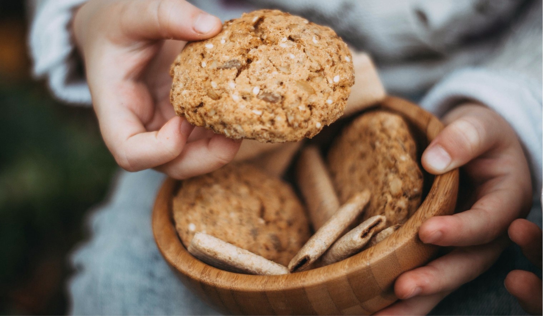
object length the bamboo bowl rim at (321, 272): 121 millimetres
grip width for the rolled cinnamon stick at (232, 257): 11 millimetres
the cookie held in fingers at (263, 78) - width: 73 millimetres
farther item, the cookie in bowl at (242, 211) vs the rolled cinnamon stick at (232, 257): the cookie in bowl
